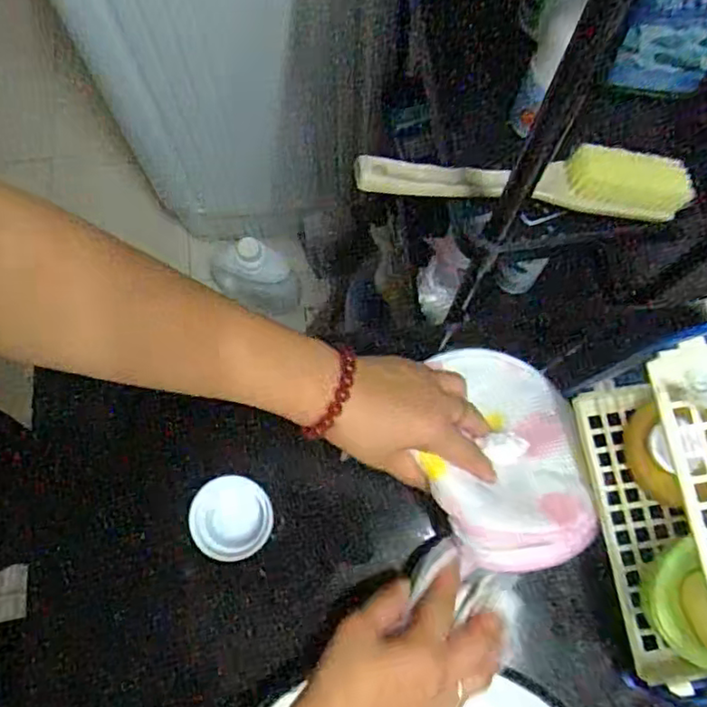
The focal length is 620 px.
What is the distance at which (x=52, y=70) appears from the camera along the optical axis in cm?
87.5

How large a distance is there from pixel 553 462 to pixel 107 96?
0.828 m

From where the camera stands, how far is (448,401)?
441 mm

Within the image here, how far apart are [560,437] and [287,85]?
647 mm

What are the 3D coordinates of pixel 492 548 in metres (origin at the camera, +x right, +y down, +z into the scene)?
(0.094, 0.132, 0.423)

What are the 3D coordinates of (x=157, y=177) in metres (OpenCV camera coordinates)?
(-0.342, -0.305, 1.073)

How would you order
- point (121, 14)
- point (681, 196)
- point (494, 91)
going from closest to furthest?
point (681, 196) → point (121, 14) → point (494, 91)

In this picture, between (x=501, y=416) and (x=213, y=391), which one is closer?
(x=213, y=391)

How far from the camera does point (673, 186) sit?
1.319 ft

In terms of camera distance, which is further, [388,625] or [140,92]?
[140,92]

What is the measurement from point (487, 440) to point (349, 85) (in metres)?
0.591

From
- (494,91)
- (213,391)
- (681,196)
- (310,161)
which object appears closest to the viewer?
(213,391)

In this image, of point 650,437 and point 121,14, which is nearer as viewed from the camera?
point 650,437

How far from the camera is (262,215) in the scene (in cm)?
113.1

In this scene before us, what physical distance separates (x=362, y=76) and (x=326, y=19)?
0.100 m

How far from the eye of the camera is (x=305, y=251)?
104.4 cm

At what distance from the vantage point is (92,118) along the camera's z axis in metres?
0.958

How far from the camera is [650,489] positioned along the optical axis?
46.4cm

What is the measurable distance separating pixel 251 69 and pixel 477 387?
0.613 metres

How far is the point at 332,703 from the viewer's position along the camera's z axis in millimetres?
363

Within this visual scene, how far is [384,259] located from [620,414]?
563 mm

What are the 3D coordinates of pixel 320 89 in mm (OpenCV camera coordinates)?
(-47, -372, 875)

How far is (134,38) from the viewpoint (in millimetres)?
818
